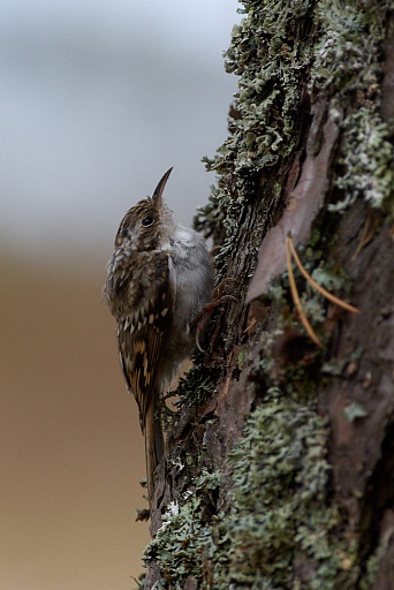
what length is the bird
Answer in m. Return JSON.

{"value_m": 0.123}

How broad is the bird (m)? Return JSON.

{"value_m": 0.034}

